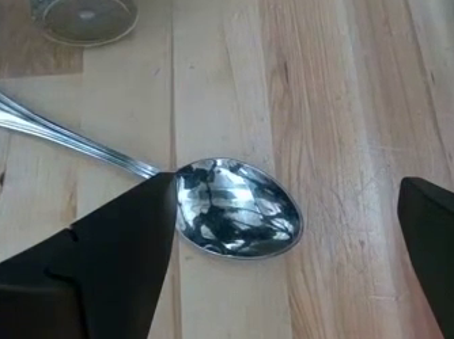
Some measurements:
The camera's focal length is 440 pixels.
Fingers up or down in cam image for the silver spoon: Down.
gripper advance to level with the silver spoon: 2 in.
required lateral move for the silver spoon: Left.
